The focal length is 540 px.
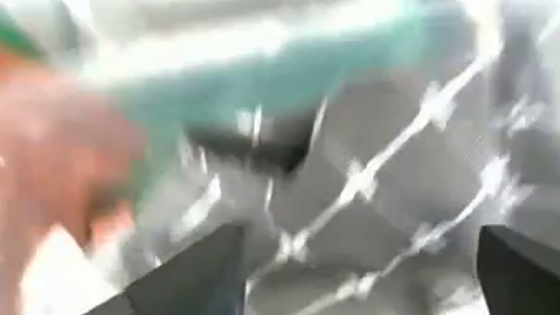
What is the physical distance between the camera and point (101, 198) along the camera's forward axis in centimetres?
28.9

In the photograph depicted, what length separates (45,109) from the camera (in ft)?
1.02

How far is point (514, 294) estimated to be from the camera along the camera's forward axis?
89 millimetres

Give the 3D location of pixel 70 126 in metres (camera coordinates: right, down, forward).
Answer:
(-0.119, -0.018, 0.313)

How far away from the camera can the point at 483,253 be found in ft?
0.34

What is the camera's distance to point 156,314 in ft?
0.22

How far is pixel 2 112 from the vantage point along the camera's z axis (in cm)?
30.1

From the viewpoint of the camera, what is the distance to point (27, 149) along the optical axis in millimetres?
296

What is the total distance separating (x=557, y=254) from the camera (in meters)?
0.09

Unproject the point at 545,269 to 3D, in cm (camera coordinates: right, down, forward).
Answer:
(4.1, 1.7, 7.9)

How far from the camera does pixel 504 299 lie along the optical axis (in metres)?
0.09
